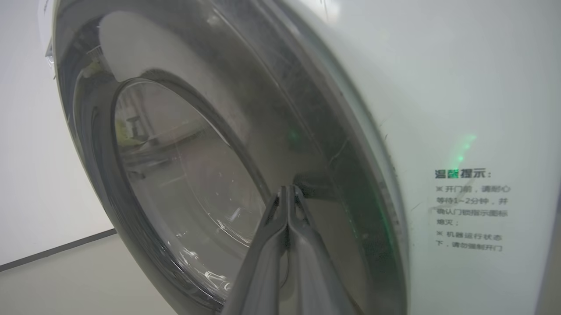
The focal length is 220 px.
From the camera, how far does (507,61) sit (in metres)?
0.069

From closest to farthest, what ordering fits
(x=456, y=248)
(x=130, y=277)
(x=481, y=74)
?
(x=481, y=74) → (x=456, y=248) → (x=130, y=277)

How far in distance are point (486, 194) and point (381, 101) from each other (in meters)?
0.057

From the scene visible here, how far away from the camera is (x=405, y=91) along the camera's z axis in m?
0.089

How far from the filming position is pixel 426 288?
115 millimetres

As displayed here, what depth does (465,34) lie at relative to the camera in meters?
0.072

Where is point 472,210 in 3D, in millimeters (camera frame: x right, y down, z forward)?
(83, 22, 90)

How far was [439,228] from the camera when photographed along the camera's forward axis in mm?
100

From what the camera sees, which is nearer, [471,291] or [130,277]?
[471,291]

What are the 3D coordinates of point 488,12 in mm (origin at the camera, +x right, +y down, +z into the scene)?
(70, -49, 67)

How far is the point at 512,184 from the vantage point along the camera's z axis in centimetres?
8.0

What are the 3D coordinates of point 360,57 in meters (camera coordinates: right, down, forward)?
(0.036, -0.044, 0.094)

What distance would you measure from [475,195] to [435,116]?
1.48 inches

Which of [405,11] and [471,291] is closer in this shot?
[405,11]

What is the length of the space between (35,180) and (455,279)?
157.9 centimetres

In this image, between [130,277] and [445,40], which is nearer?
[445,40]

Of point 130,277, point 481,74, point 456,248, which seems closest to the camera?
point 481,74

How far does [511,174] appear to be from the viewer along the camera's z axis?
0.258ft

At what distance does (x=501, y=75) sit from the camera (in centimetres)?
7.1

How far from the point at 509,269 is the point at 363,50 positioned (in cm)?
11.6

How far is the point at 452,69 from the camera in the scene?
0.256 feet

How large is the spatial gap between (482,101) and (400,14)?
4.5cm
